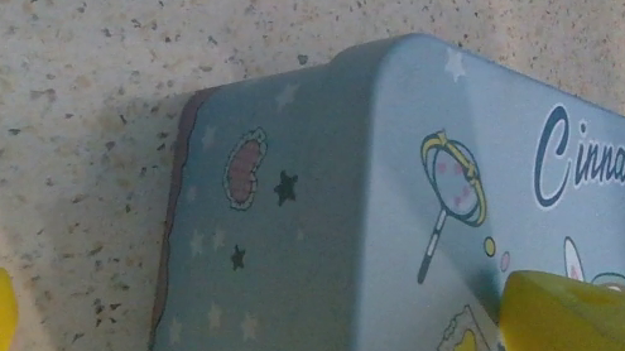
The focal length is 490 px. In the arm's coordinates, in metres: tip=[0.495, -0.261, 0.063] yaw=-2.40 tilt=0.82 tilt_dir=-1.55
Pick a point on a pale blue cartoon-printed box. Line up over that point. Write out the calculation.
Pale blue cartoon-printed box: pixel (361, 197)
Where the gripper would land: (254, 294)
Offset right in the image ≈ 0.001 m
Offset up in the image ≈ 0.019 m
Image right, in the arm's axes = (cos(yaw), sin(yaw)) = (cos(-2.40), sin(-2.40)) = (-0.737, -0.675)
Image up, in the arm's axes = (-sin(yaw), cos(yaw)) = (0.675, -0.737)
Move = offset right · image right + offset up · image up = 0.001 · (-0.737, -0.675) + 0.019 · (0.675, -0.737) = (0.012, -0.015) m
Goal = tip + move = (0.495, -0.261) + (0.012, -0.015) = (0.507, -0.276) m
Distance to move = √(0.012² + (-0.015)²) = 0.019 m
Lined up before moving (within 0.02 m)? 0.019 < 0.02, so yes
